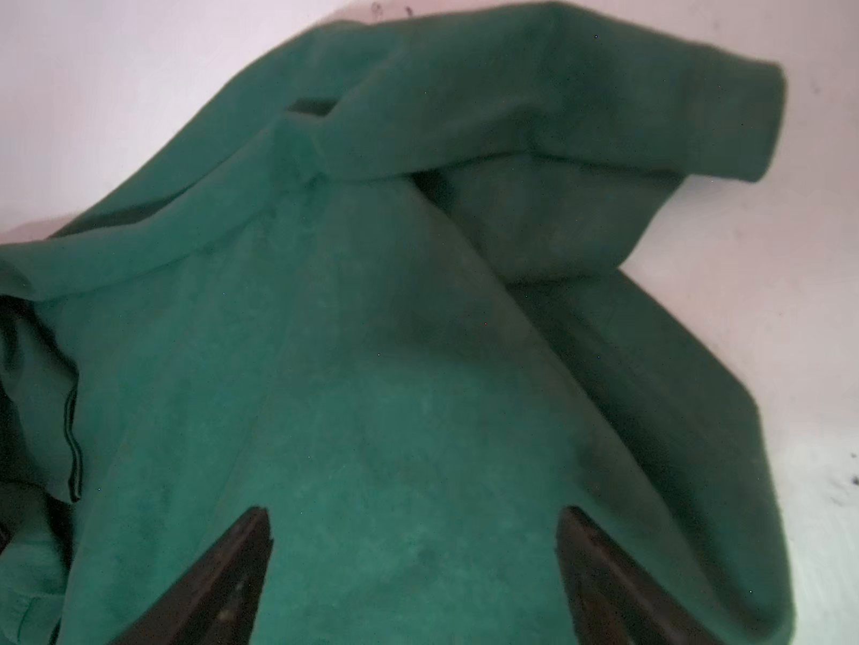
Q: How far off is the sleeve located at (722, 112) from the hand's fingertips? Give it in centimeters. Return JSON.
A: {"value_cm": 13.8}
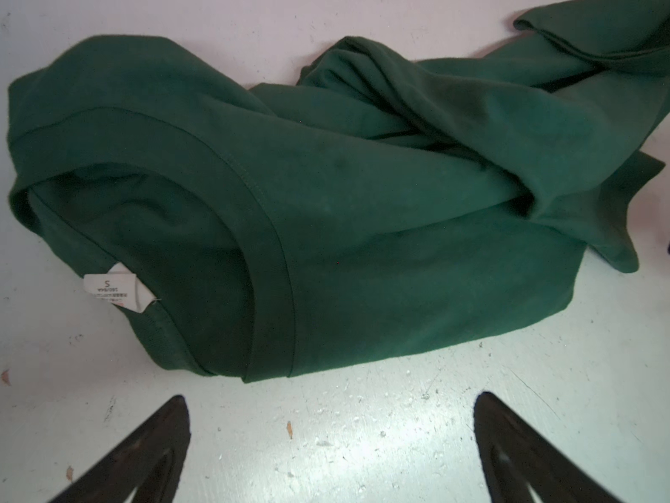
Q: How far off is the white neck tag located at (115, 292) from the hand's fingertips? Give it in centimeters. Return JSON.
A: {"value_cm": 11.9}
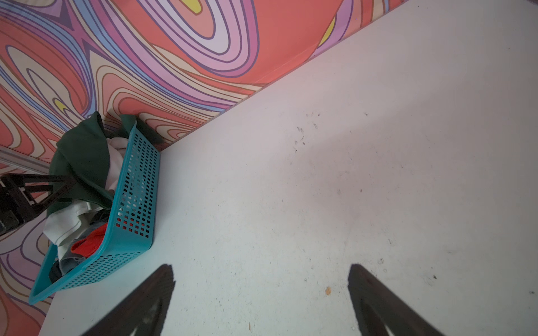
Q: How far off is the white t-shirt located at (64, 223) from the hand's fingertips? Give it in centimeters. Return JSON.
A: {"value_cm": 44.5}
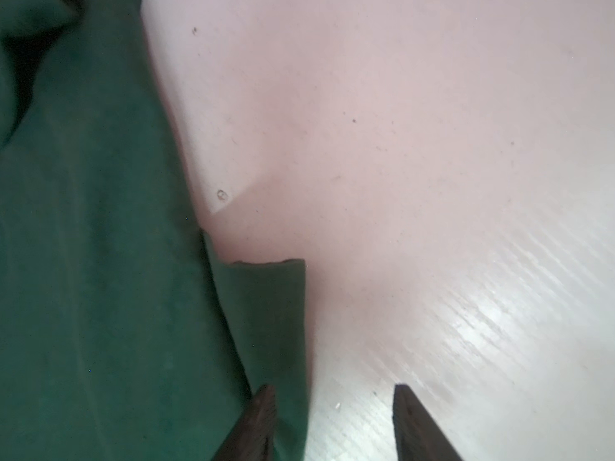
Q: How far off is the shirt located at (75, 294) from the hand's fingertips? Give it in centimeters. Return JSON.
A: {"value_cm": 11.6}
